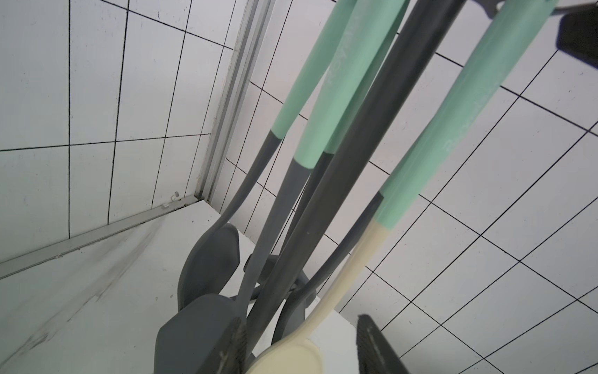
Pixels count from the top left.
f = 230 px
Q: Could you tell me how far apart pixel (259,119) and pixel (35,229) really are in cm? Tell me briefly.
A: Somewhere around 36.4cm.
Q: Between pixel (72,288) and pixel (86,125), what's the distance in cm? Tell me briefly.
A: That's roughly 19.2cm.
Q: depth of pixel (173,169)
Measure in cm. Tell me briefly.
A: Looks like 48.6cm.
Q: How do pixel (47,200) and pixel (259,119) compare, which is closer to the camera? Tell me briefly.
A: Should be pixel (47,200).
Q: is pixel (151,103) nearer to camera compared to pixel (86,125)
A: No
Q: What is the depth value of pixel (35,229) in cm? Tell me briefly.
A: 31.5cm from the camera.
